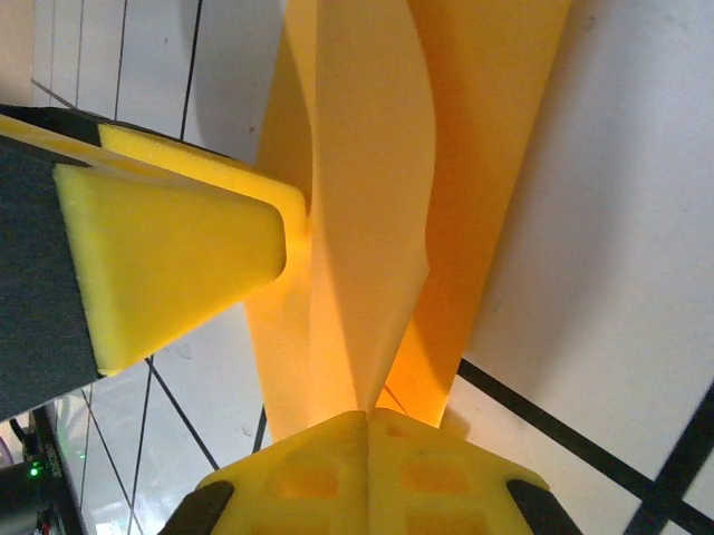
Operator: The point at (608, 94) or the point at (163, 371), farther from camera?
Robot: the point at (163, 371)
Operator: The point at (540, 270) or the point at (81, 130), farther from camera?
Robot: the point at (81, 130)
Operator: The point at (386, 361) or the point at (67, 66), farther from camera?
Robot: the point at (67, 66)
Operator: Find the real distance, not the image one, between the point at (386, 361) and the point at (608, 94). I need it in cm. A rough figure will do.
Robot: 7 cm
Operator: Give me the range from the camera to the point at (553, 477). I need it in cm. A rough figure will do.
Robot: 8 cm
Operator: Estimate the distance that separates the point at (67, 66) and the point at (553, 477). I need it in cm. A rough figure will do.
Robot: 42 cm
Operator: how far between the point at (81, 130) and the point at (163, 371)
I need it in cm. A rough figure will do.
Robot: 13 cm
